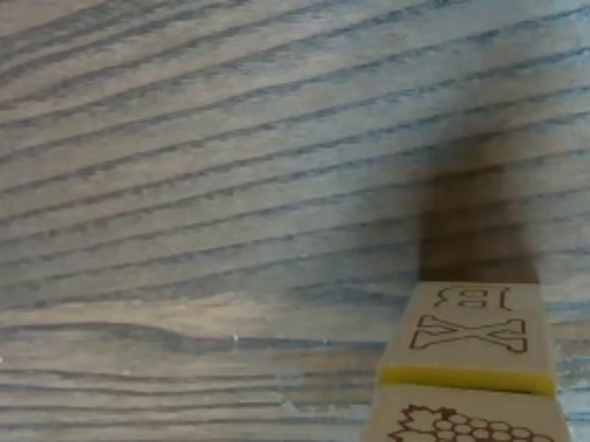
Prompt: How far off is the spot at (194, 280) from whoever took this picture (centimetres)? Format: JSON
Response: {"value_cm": 18.6}

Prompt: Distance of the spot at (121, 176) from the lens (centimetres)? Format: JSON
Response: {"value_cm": 18.6}

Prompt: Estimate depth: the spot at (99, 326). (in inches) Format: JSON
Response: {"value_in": 7.8}

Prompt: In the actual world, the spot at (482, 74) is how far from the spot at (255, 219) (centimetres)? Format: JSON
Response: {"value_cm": 6.6}

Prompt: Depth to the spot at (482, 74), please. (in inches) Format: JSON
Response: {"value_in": 6.0}

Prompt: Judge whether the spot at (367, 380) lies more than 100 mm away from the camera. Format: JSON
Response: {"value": true}

